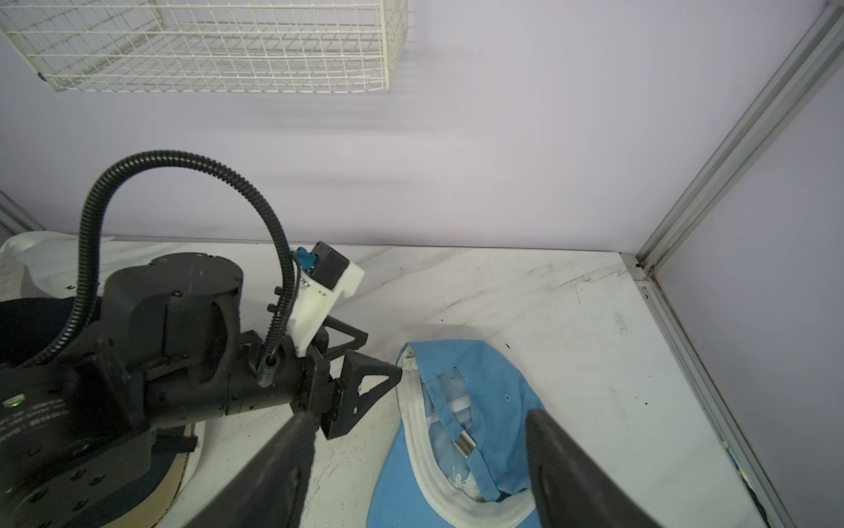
Input: how much distance between gripper fingers and the silver buckle at pixel 465,445
Options: 594 mm | 294 mm
Output: 294 mm
